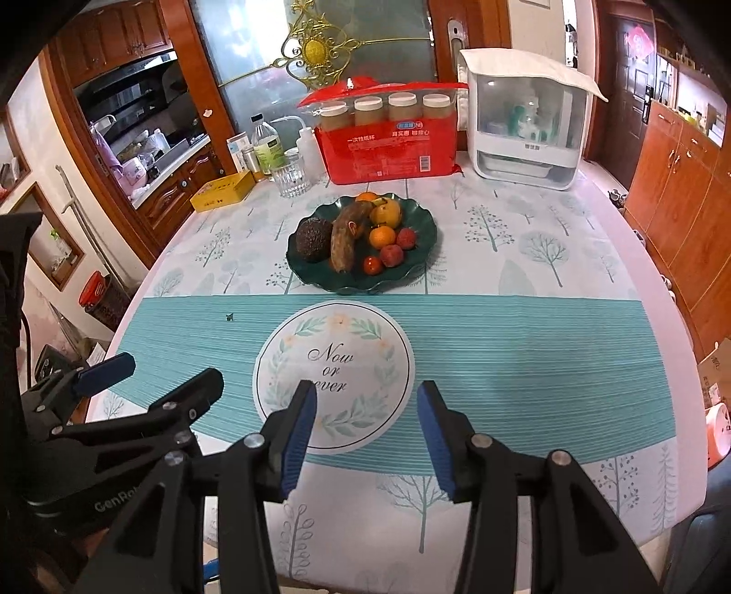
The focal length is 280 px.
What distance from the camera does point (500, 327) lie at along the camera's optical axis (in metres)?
0.326

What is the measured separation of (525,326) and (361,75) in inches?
27.42

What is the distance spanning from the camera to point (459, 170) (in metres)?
0.560

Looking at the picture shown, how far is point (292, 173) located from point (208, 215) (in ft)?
0.940

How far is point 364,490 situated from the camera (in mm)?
243

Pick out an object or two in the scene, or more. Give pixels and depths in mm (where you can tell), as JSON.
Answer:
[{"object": "dark avocado", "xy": [313, 238], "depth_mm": 402}, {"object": "white appliance", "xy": [526, 118], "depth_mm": 389}, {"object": "browned banana", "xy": [345, 238], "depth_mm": 370}, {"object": "glass", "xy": [288, 176]}, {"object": "dark green scalloped plate", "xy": [421, 255], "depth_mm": 390}, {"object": "yellow box", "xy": [222, 190], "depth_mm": 623}]

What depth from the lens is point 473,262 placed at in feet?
1.291

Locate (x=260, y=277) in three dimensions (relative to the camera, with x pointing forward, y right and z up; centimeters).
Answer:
(45.1, -18.1, 6.3)

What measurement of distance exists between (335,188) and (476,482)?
24.76 inches

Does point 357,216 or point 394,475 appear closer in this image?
point 394,475

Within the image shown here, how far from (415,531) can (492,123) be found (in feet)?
2.260

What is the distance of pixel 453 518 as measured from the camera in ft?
0.690

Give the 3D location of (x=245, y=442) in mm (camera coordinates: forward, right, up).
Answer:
(75, -38, -40)

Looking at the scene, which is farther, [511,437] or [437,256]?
[437,256]

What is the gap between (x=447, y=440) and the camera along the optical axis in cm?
7.9

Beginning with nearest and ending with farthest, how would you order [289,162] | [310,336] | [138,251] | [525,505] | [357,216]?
[525,505] → [310,336] → [357,216] → [289,162] → [138,251]

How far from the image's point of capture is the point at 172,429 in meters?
0.085

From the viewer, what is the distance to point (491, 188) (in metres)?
0.505
